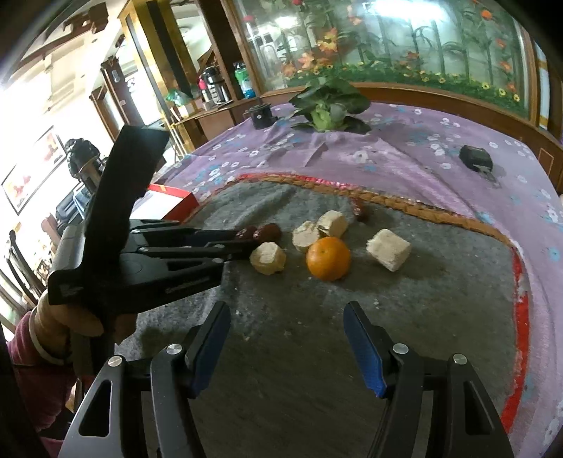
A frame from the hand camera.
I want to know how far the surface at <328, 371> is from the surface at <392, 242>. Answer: 10.3cm.
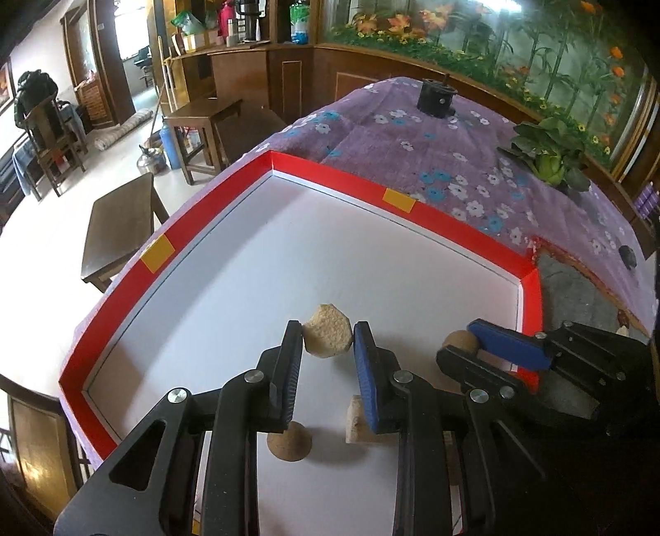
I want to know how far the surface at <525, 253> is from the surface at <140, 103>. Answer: 416.0cm.
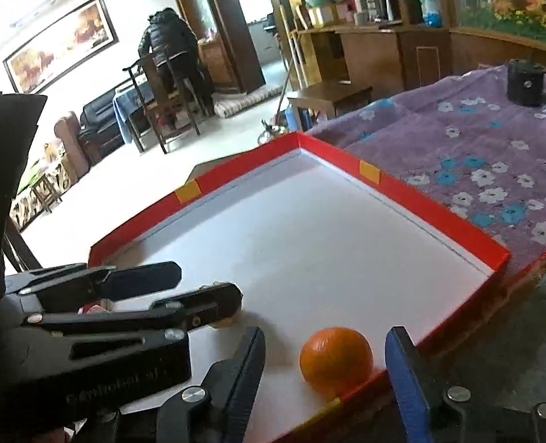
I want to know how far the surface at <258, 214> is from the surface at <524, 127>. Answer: 33.2cm.
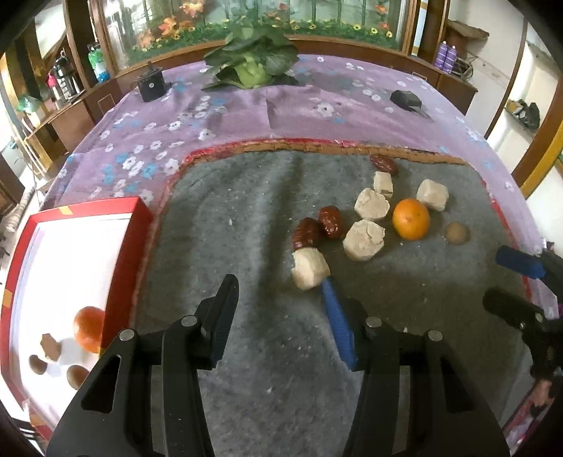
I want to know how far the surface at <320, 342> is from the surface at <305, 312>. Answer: 2.2cm.
